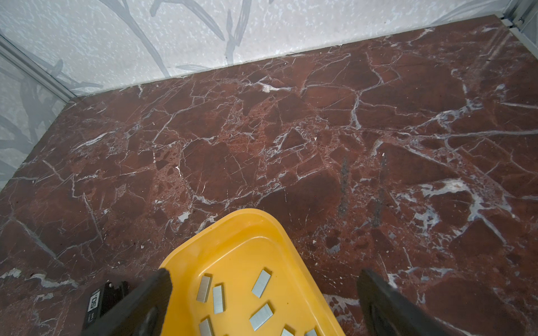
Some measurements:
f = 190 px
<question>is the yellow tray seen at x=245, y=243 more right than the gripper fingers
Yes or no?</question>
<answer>no</answer>
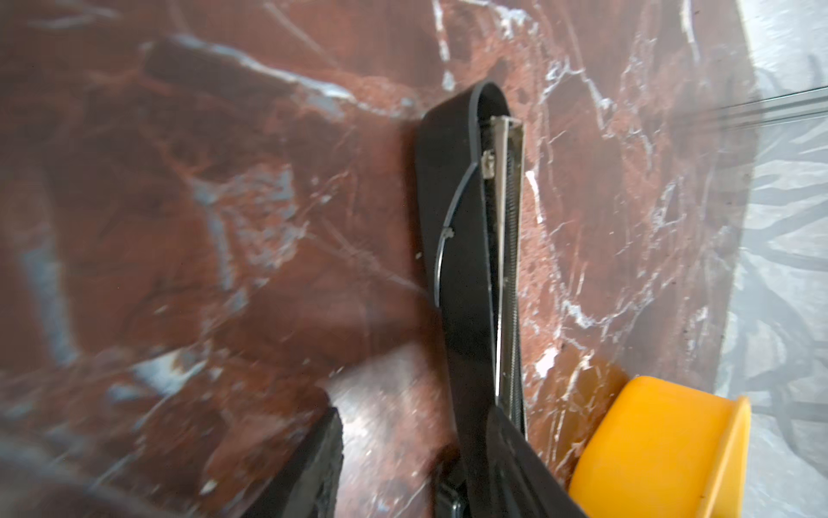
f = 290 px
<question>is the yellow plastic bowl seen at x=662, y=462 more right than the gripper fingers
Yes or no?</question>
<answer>yes</answer>
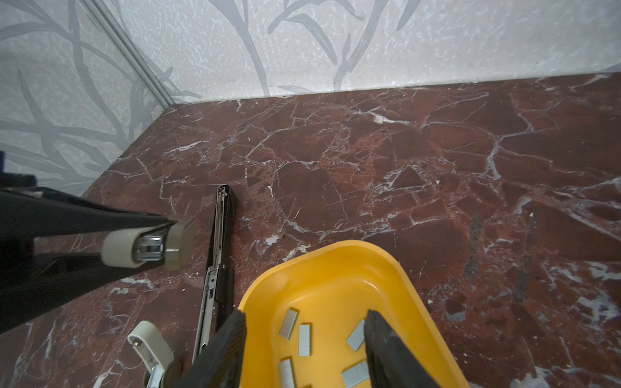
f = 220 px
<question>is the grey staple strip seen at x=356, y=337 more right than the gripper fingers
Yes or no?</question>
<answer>yes</answer>
